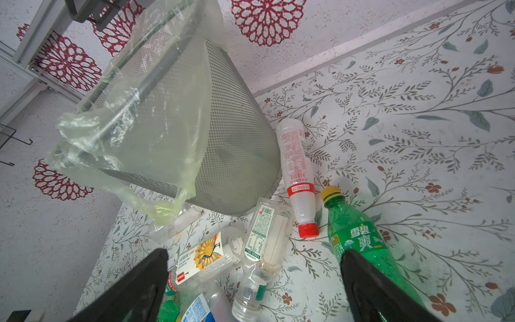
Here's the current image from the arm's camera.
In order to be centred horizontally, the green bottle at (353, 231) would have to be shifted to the left.
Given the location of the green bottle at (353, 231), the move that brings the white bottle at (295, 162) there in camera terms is 5 cm to the right, 8 cm down and 9 cm back.
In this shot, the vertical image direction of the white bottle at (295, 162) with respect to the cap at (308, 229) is up.
